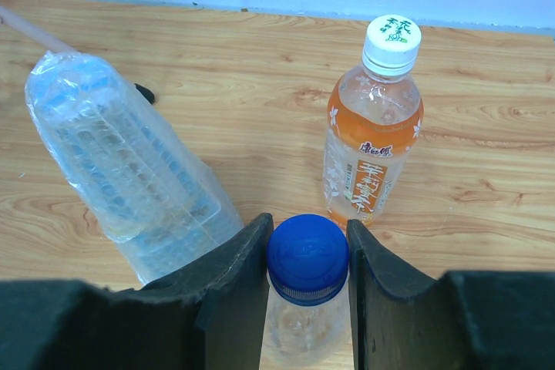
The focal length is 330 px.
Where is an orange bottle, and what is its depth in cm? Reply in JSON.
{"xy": [375, 102], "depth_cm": 20.1}
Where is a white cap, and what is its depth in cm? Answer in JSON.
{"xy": [392, 40], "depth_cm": 17.3}
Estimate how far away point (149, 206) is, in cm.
23.1
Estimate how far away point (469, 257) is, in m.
0.351
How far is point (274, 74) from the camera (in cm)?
44.8
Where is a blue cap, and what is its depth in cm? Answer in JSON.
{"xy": [306, 247], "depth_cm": 12.0}
